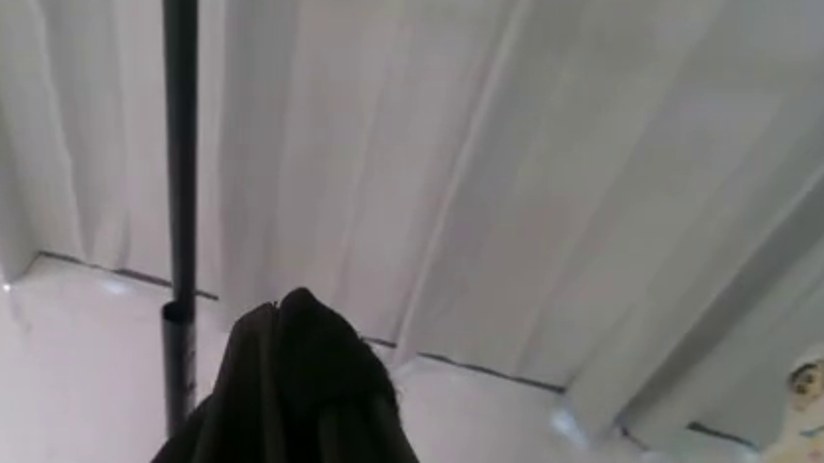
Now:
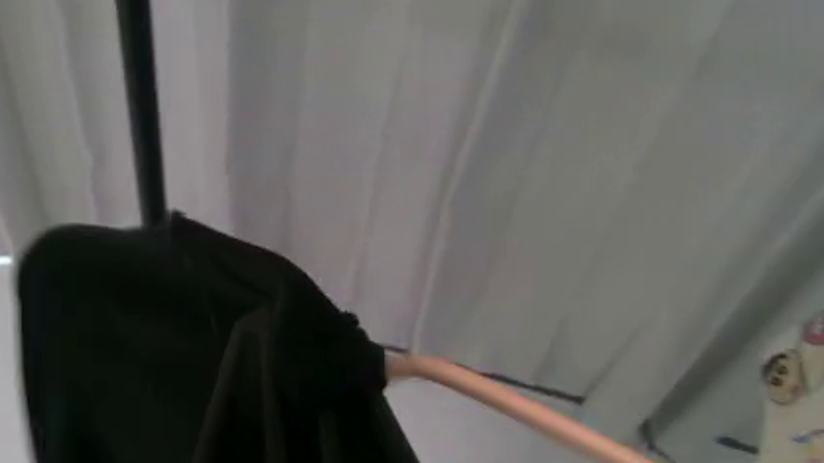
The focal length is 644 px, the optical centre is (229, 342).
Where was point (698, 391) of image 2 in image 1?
[672, 380]
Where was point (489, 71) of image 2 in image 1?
[480, 71]
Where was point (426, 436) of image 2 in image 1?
[413, 427]
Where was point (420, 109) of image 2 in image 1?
[411, 106]
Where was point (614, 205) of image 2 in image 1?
[596, 202]
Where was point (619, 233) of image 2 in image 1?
[600, 229]
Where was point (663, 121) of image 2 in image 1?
[646, 121]
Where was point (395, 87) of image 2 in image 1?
[386, 85]
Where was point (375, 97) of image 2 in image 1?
[366, 94]
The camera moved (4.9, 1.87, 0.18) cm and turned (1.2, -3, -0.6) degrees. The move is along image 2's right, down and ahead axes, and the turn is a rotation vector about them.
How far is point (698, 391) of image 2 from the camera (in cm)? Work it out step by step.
In image 1: (672, 380)
Lens distortion: small
Without the rotation = (672, 380) rotated by (-1.2, 3, 0.6) degrees = (724, 400)
Parallax in x = 724 − 698 = 26 px
Pixels from centre = 724 − 229 = 495 px
Depth = (focal length × move right − pixels from centre × move ahead) ÷ parallax = (644 × 4.9 − 495 × 0.18) ÷ 26 = (3155.6 − 89.1) ÷ 26 = 3066.5 ÷ 26 = 117.9 cm
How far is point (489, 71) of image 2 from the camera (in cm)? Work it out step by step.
In image 1: (480, 71)
Lens distortion: small
Without the rotation = (480, 71) rotated by (-1.2, 3, 0.6) degrees = (520, 84)
Parallax in x = 520 − 489 = 31 px
Pixels from centre = 520 − 229 = 291 px
Depth = (focal length × move right − pixels from centre × move ahead) ÷ parallax = (644 × 4.9 − 291 × 0.18) ÷ 31 = (3155.6 − 52.38) ÷ 31 = 3103.22 ÷ 31 = 100.1 cm
